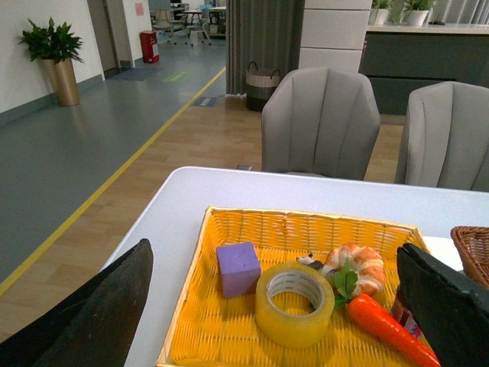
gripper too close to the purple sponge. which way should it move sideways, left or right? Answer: right
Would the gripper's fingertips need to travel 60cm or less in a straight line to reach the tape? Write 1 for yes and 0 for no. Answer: 1
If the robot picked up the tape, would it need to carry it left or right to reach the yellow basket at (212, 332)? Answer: left
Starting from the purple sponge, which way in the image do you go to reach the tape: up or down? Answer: down
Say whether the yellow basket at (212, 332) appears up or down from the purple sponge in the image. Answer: down
